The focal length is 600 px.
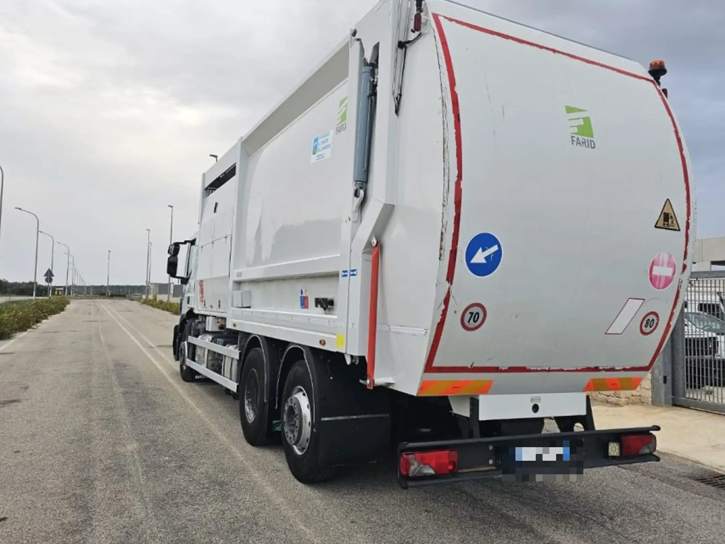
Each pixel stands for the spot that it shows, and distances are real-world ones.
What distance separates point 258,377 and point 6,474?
7.46 ft

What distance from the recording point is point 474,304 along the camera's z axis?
11.7 feet

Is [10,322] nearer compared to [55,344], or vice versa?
[55,344]

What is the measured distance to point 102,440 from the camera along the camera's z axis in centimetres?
634

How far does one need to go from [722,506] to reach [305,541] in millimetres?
3341

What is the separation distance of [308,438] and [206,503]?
88cm

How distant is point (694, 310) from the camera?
8.33 m

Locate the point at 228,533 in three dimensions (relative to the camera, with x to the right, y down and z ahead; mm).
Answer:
(-872, 1703, 3953)

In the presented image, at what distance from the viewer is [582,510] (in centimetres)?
452

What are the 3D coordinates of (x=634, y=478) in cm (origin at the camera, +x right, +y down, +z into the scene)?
(244, 185, 544)

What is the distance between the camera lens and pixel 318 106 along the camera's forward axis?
5.42 m

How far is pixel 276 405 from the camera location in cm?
563

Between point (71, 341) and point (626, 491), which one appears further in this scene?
point (71, 341)

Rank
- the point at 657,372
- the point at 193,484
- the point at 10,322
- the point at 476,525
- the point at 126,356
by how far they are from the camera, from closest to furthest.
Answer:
the point at 476,525 → the point at 193,484 → the point at 657,372 → the point at 126,356 → the point at 10,322

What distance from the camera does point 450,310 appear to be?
11.5 ft

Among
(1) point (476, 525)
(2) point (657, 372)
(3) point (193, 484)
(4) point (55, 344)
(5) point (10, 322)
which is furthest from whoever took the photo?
(5) point (10, 322)

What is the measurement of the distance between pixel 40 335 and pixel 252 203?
57.8 feet

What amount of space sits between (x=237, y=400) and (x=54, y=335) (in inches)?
594

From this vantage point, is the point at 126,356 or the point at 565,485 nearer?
the point at 565,485

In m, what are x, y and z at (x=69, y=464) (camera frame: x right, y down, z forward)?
(-2.66, 1.74, 5.49)

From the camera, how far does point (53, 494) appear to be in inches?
183

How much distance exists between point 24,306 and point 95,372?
2631 cm

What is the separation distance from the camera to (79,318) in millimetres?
33744
